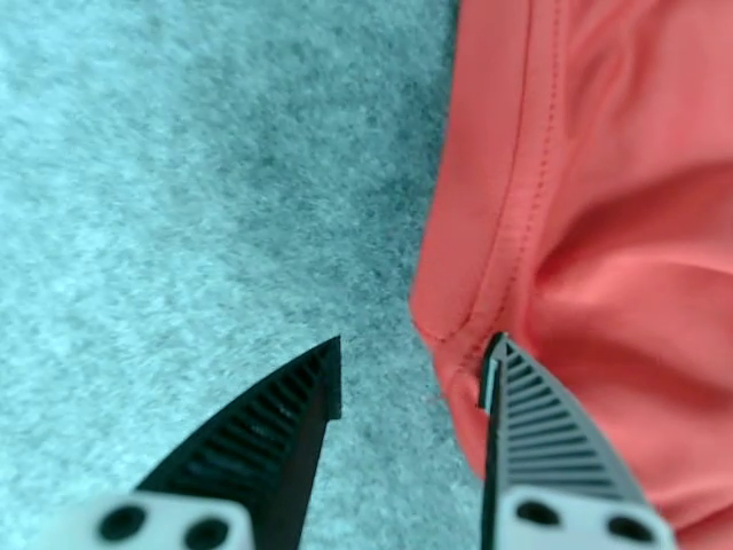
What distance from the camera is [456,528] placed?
0.140 metres

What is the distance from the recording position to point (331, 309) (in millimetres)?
135

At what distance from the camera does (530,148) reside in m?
0.124

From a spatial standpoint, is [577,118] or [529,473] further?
[577,118]

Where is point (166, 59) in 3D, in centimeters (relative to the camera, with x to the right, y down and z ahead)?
(-4.8, -5.3, 13.1)

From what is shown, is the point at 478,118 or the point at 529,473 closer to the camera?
the point at 529,473

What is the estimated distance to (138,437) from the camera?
0.142 m

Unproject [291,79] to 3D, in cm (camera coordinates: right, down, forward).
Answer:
(-1.7, -4.7, 13.0)

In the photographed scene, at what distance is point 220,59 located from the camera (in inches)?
5.13

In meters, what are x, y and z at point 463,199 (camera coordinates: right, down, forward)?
(0.026, -0.017, 0.128)

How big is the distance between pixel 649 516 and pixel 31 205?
15.0 centimetres

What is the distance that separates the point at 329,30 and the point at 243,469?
4.00 inches

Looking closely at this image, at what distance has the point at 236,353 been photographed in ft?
0.451

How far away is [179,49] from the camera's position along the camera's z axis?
0.131m

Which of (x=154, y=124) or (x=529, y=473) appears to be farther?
(x=154, y=124)

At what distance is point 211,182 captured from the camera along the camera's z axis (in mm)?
134

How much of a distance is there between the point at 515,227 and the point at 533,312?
23 mm

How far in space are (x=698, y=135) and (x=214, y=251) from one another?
4.87 inches

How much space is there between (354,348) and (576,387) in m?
0.056

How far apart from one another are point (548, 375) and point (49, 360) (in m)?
0.127

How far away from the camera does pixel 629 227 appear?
128mm
